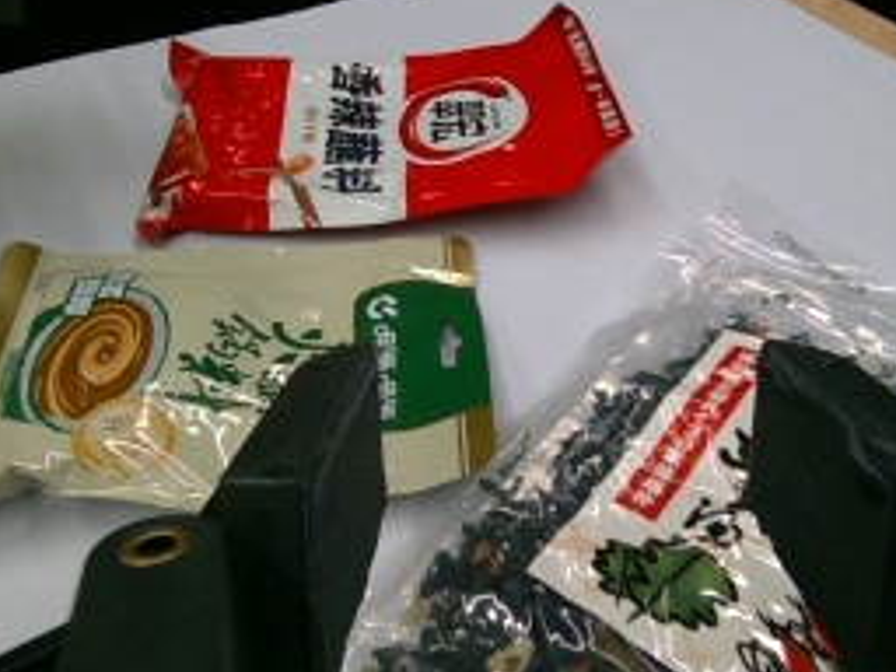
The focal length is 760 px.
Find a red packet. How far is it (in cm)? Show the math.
Pixel: (316, 141)
Opposite edges: (165, 145), (614, 100)
Size in the image = √((614 − 165)² + (145 − 100)²) = 451 px
Actual size ≈ 20.2 cm
Distance = focal length × actual size / size in the image = 760 × 20.2 / 451 = 34.0 cm
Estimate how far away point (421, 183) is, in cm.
33.2
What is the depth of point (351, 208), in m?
0.321
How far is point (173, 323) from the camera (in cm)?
27.4
